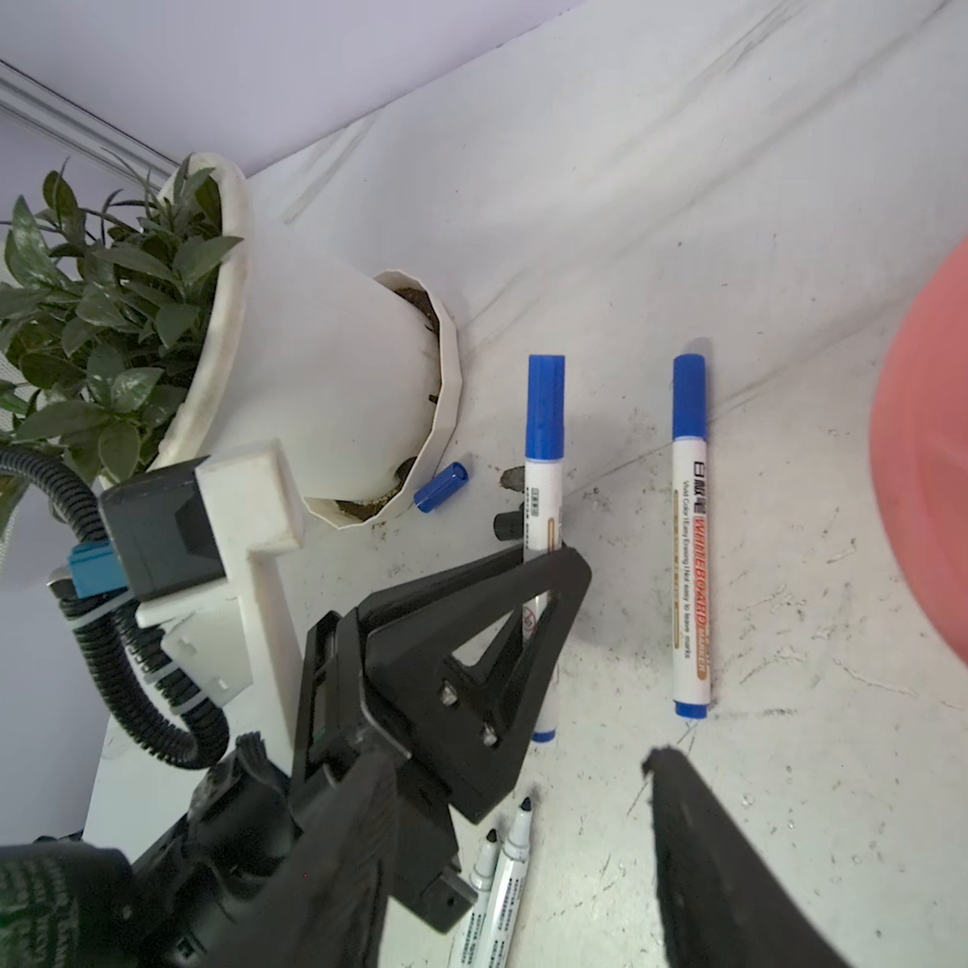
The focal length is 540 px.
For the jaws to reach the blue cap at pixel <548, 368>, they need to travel 1.4 cm right, 3.2 cm up and 12.0 cm forward.
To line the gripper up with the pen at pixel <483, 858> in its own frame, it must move 18.2 cm down.
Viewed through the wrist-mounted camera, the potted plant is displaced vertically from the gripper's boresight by 3.2 cm up.
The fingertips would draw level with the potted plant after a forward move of 16.4 cm.
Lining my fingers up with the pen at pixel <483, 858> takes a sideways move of 1.3 cm left.
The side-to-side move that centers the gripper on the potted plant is 13.3 cm left.
